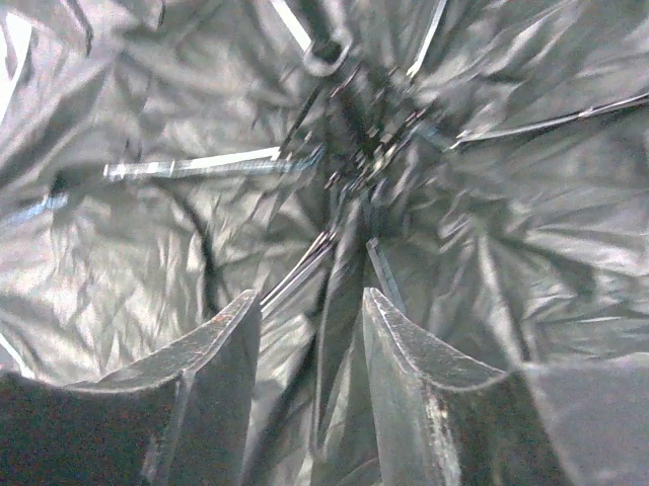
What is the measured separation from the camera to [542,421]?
1.20 inches

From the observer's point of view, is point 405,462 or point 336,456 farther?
point 336,456

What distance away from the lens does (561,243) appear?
0.26 meters

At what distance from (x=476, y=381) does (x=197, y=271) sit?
0.986 feet

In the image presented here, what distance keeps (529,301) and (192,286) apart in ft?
0.85

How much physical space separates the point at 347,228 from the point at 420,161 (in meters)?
0.07

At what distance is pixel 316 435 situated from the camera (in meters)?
0.29

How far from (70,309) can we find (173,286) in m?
0.12

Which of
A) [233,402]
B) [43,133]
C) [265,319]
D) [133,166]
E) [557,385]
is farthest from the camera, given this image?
[43,133]

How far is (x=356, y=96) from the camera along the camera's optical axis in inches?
12.45

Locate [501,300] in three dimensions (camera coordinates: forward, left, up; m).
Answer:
(0.266, -0.117, -0.037)

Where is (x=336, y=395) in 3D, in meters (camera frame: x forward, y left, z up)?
(0.288, -0.007, -0.109)

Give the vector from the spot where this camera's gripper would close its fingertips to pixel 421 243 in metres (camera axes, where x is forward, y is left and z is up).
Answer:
(0.137, -0.074, 0.021)

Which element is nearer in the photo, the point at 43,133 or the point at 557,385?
the point at 557,385

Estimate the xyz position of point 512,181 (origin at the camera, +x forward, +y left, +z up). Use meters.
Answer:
(0.274, -0.128, 0.044)

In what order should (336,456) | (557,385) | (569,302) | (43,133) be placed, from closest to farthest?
(557,385) → (569,302) → (336,456) → (43,133)

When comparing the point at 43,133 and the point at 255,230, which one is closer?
the point at 255,230

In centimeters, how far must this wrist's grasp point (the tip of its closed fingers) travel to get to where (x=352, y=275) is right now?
15.0

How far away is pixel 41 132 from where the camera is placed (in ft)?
1.36

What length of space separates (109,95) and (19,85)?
131 millimetres

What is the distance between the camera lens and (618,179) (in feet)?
0.84

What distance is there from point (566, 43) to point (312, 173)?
20.3 centimetres

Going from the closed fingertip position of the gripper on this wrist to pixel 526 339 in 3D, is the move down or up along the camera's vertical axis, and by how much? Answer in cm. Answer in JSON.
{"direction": "down", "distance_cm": 4.2}

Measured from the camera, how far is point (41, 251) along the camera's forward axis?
39.0 cm

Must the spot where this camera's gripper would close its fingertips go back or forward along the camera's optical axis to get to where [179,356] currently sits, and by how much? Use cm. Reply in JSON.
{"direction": "back", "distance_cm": 6.5}

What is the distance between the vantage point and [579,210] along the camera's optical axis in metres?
0.26

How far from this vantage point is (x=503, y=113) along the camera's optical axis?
11.11 inches
